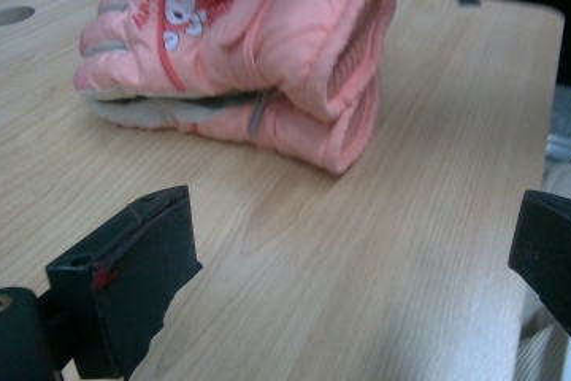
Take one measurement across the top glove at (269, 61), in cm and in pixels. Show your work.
True span ≈ 17.6 cm
Opposite edges: (83, 61), (376, 61)
Apparent span = 376 - 83 = 293 px
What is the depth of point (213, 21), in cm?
17.7
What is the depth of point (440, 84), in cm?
26.8
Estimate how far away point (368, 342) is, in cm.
14.6
